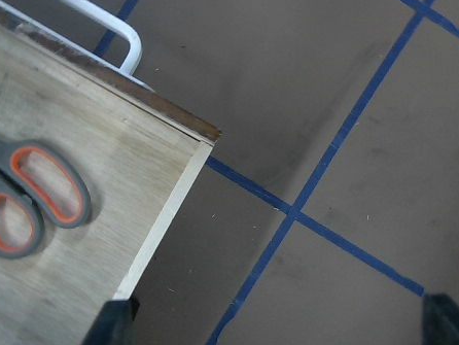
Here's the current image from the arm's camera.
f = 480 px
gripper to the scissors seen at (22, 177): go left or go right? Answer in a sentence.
With the gripper as reference, the scissors seen at (22, 177) sits to the left.

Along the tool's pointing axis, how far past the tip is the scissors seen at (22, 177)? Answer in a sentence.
The along-axis distance from the fingertips to the scissors seen at (22, 177) works out to 17.5 centimeters.

